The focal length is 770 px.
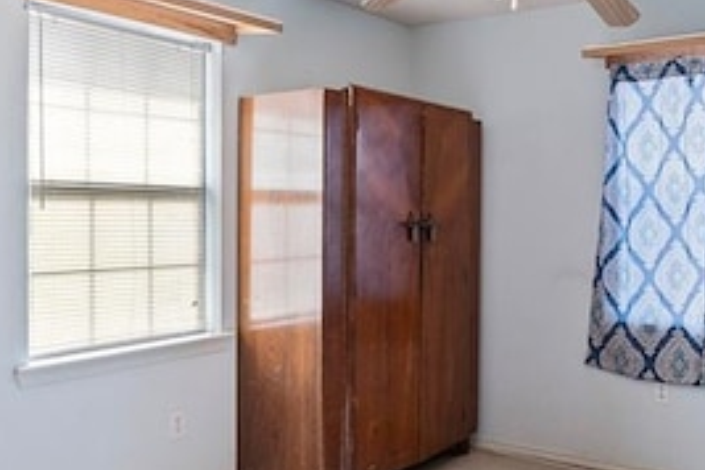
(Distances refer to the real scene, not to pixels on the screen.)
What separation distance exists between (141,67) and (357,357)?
1.50m

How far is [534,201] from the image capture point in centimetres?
409

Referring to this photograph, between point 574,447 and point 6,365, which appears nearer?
point 6,365

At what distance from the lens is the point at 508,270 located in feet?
13.9

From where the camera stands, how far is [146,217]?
3441 mm

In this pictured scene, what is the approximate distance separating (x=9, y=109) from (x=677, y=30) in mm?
2836

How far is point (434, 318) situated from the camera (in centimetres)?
399

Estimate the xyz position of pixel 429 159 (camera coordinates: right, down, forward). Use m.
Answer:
(0.40, -0.38, 3.91)

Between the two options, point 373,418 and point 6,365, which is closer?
point 6,365

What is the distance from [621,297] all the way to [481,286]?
89 cm

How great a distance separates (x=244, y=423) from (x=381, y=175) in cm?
128

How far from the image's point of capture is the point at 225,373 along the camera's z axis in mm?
3716

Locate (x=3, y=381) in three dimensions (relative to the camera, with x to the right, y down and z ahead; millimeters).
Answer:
(-1129, 490, 3008)

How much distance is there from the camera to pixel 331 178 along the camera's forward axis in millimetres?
3447

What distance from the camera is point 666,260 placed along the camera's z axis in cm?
350

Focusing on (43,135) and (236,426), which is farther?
(236,426)

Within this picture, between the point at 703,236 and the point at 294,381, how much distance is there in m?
1.97

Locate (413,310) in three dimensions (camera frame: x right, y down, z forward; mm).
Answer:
(321, 368, 3855)

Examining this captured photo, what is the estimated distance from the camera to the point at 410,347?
12.6 feet

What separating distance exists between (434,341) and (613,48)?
5.66 feet

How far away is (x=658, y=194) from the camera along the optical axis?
3516 millimetres
